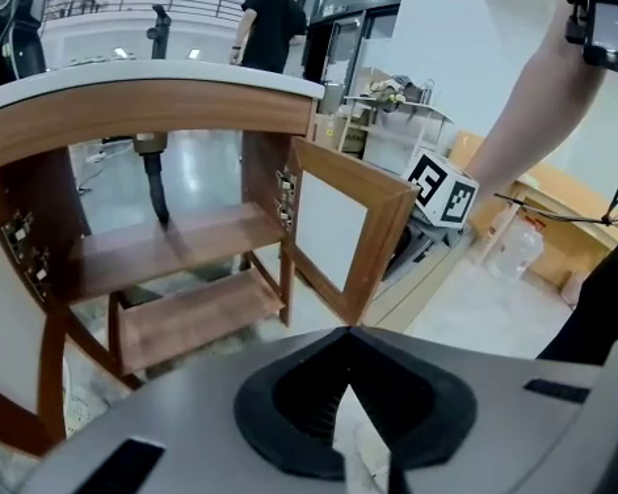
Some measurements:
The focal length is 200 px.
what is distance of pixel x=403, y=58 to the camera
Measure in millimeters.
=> 1739 millimeters
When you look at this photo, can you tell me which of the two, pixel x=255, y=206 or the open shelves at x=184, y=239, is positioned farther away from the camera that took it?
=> pixel x=255, y=206
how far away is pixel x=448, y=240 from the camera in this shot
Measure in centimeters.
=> 23.1 centimeters
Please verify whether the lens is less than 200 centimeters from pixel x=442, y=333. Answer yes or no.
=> yes
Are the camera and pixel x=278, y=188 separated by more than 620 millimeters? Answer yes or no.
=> no
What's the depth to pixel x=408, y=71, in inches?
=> 69.2 inches
